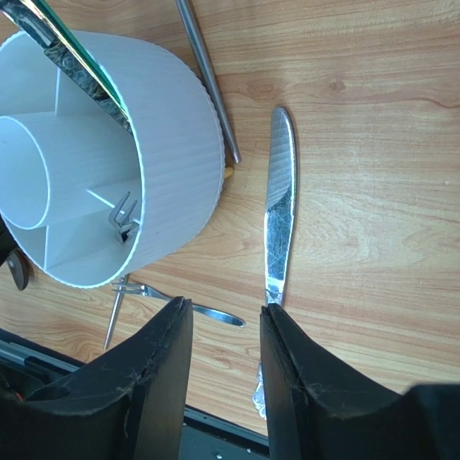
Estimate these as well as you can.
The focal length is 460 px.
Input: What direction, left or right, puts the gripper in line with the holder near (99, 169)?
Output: left
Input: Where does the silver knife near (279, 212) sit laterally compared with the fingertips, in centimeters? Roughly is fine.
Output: 3 right
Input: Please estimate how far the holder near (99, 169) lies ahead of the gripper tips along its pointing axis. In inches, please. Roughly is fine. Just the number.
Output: 5
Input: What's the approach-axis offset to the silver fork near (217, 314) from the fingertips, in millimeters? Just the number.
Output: 108
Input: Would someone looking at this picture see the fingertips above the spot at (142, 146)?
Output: no
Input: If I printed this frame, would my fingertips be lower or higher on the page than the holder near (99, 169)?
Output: lower
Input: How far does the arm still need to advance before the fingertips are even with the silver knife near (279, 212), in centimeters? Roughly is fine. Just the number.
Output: 13
